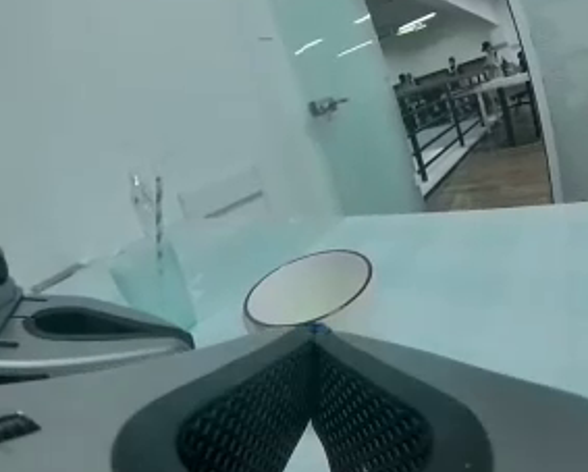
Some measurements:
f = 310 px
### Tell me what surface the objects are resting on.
They are resting on a smooth, pale table-like surface with a slight bluish-green tint.

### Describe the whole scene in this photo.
A dark gripper with textured inner pads reaches toward a pale, dark-rimmed round container on a light tabletop. To its left is a translucent bluish-green cup holding something clear and a thin striped stick. Behind them are a pale wall, a frosted glass panel with a metal handle, and an opening onto a room with a wooden floor, railings and tables.

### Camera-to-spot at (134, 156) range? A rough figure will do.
95 centimeters

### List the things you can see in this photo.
In view are a dark gripper, a pale round container with a dark rim, a translucent cup with a striped stick in it, a light tabletop, a glass panel with a metal handle, and a room beyond with railings, tables and ceiling lights.

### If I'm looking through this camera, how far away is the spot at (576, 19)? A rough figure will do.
91 centimeters

